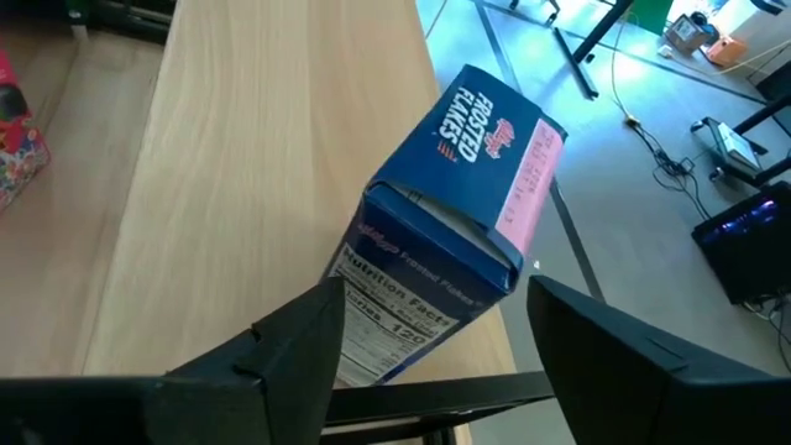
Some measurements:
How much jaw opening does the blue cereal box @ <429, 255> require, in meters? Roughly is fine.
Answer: 0.04 meters
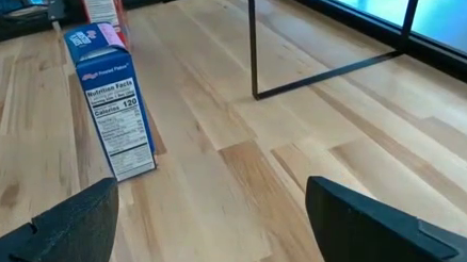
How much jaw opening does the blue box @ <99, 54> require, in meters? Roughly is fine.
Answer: 0.04 meters
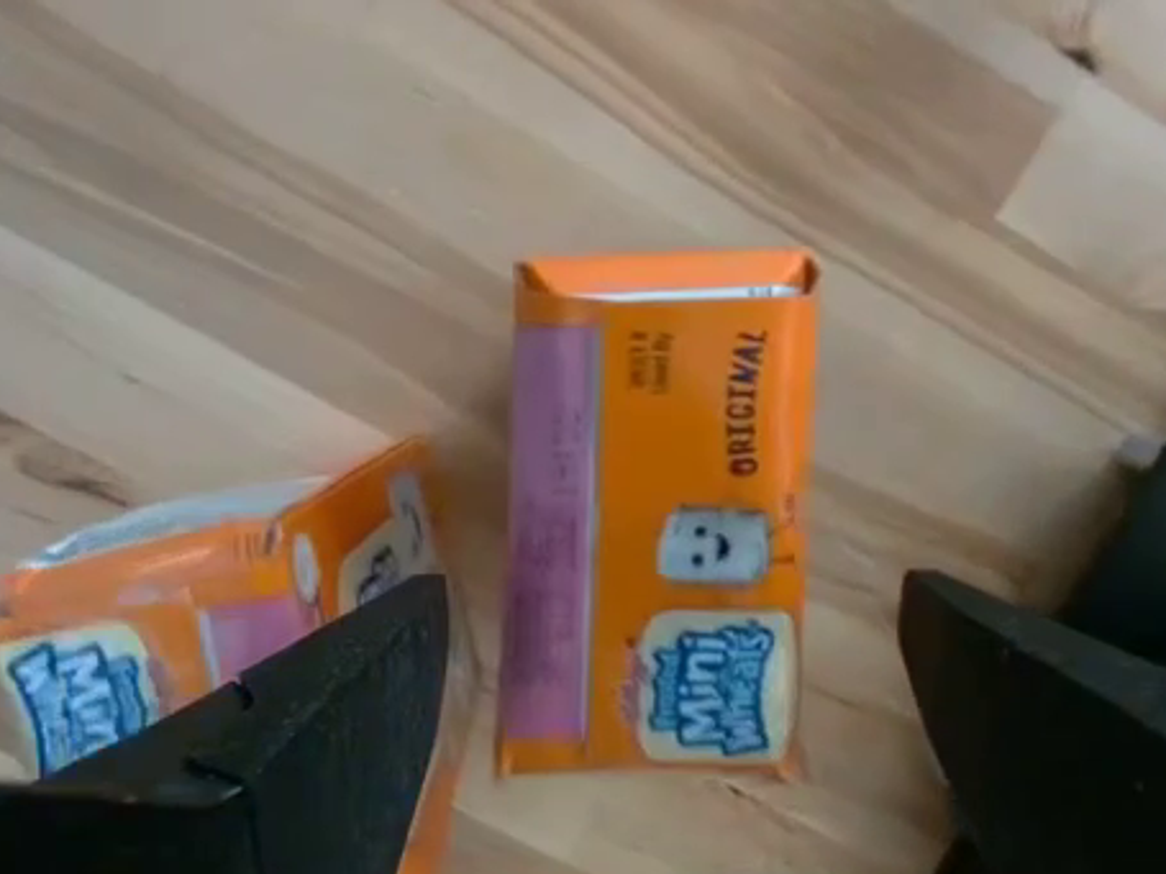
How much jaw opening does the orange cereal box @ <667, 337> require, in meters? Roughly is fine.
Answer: 0.04 meters
